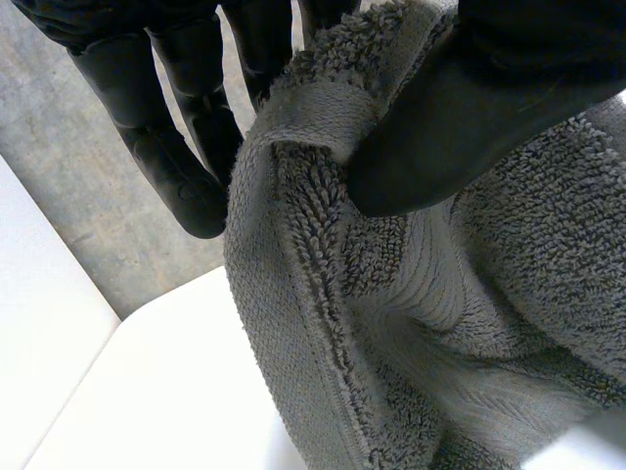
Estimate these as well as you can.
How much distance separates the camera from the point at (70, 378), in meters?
0.440 meters
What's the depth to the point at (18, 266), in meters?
0.454 meters
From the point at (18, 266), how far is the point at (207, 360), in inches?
10.9 inches
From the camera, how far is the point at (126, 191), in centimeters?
57.3 centimeters
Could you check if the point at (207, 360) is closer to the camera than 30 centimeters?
No
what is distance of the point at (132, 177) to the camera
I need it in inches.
22.4 inches
